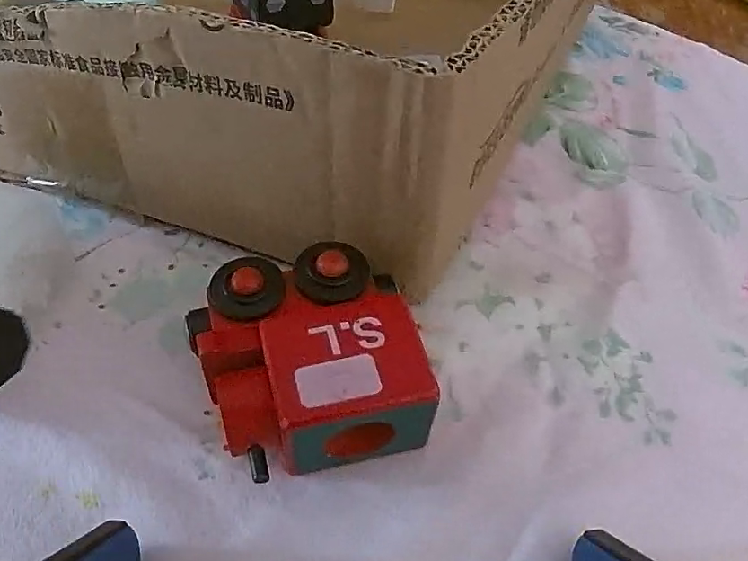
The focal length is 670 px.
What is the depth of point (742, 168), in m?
0.235
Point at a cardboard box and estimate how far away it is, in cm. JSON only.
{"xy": [268, 140], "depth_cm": 15.2}
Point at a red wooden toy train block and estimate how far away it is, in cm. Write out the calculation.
Position in the image: (312, 355)
Endpoints: (206, 380), (419, 333)
Span in the image = √((419 - 206)² + (380 - 333)²) = 218 px
Real span ≈ 4.9 cm
Depth = focal length · real span / span in the image = 670 · 4.9 / 218 = 15.1 cm
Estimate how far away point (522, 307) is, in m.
0.188
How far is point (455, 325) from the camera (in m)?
0.184
